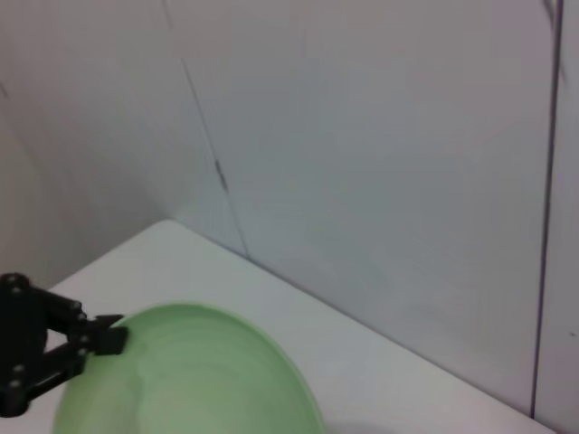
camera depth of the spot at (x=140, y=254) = 811 mm
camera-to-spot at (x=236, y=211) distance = 694 mm
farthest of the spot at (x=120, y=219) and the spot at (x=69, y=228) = the spot at (x=69, y=228)
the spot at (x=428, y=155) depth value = 409 mm
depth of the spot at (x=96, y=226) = 1230 mm
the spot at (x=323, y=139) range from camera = 489 mm
